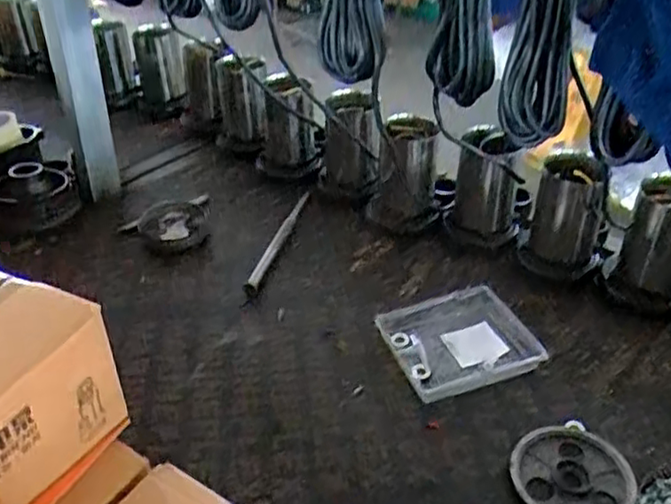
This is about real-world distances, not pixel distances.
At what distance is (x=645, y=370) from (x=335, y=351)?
38.5 centimetres

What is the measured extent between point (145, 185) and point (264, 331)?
1.695 feet

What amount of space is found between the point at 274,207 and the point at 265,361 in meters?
0.365

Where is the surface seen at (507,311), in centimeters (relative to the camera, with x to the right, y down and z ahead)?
(23.6, 8.1, 92.4)

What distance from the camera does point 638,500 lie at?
0.670 meters

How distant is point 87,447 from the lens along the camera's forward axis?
0.551 metres

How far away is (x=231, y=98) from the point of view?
54.26 inches

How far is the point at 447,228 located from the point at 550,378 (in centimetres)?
32.9

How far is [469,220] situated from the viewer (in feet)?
3.419

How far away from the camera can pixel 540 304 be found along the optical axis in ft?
3.096

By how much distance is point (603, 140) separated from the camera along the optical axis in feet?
1.961

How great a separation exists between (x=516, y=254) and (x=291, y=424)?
0.446 metres

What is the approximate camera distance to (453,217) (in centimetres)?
105.9

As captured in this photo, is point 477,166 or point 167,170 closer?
point 477,166

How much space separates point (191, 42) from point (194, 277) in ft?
1.856

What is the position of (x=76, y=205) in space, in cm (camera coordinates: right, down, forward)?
(-43.9, -7.9, 114.0)

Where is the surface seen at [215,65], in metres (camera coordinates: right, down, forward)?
(-0.244, -0.380, 1.365)

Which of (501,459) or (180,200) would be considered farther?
(180,200)

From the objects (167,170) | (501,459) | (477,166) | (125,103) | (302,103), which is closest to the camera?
(501,459)

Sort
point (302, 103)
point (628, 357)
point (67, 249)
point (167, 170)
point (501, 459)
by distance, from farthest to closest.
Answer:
point (167, 170)
point (302, 103)
point (67, 249)
point (628, 357)
point (501, 459)

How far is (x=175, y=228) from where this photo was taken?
1131 millimetres

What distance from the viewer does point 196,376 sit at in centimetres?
83.3

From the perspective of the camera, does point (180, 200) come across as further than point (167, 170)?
No
